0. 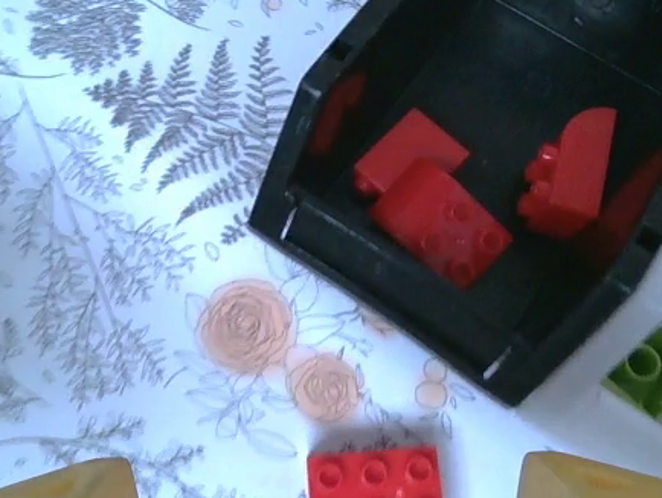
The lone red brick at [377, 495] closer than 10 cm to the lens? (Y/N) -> N
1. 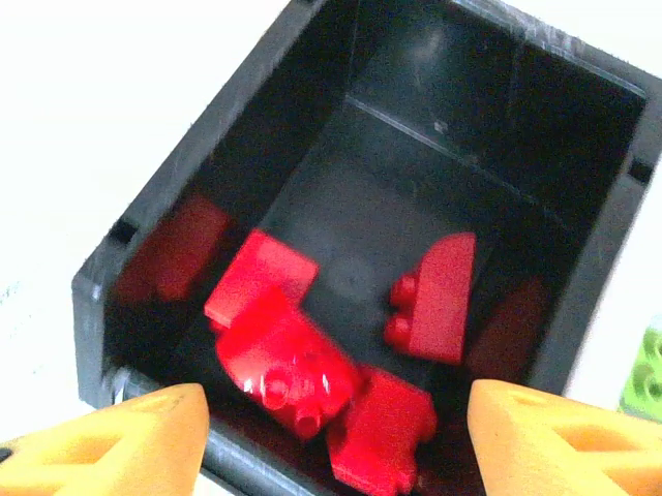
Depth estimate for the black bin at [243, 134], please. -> 13 cm
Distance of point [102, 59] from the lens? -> 20 cm
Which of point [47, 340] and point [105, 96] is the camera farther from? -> point [105, 96]
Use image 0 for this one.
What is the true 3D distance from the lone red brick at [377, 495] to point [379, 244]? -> 9 cm
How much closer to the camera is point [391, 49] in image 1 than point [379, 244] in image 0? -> 4 cm
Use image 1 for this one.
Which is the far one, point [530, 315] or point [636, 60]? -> point [636, 60]
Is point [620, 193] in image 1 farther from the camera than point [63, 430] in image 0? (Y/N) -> N
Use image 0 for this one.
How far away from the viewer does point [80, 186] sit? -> 27 cm
